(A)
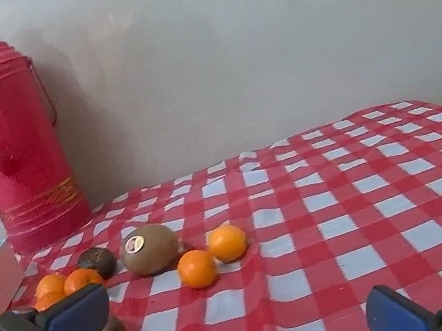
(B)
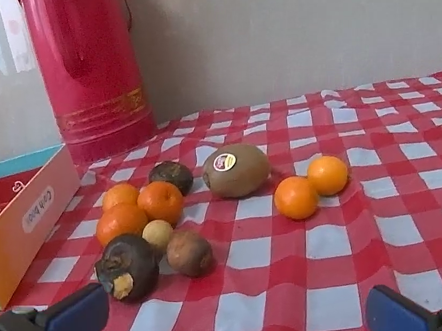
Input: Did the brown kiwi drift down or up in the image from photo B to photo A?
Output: down
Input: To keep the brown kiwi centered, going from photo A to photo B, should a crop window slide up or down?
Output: up
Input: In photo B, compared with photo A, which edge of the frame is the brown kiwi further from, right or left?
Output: left
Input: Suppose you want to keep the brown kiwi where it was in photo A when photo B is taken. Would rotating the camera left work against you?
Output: yes
